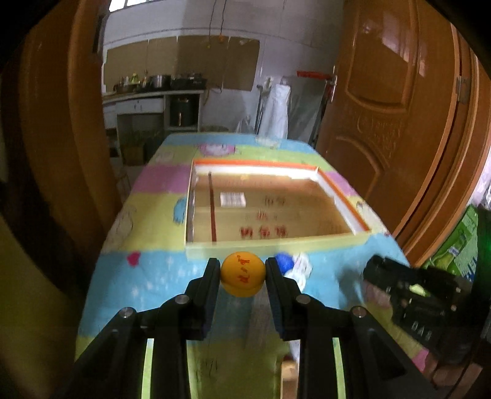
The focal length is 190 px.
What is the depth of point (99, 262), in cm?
19.6
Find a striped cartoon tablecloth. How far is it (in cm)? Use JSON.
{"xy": [147, 276], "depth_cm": 20.0}
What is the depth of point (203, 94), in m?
1.39
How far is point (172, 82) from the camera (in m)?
1.25
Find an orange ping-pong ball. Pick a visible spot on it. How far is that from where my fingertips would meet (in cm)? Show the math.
Where the fingertips would meet: pixel (243, 263), depth ~ 13.1 cm
Orange ping-pong ball: pixel (243, 274), depth ~ 11.2 cm
Forward = object depth - fingertip depth = 11.2 - 13.1 = -1.9 cm
Right of the fingertips ~ 0.0 cm
Down from the fingertips ~ 0.2 cm
Distance = sqrt(forward**2 + right**2 + down**2) = sqrt((-1.9)**2 + 0.0**2 + 0.2**2) = 1.9 cm
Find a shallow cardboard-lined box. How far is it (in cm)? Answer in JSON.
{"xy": [276, 242], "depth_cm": 23.2}
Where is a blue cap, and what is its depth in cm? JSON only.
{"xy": [284, 262], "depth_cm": 23.2}
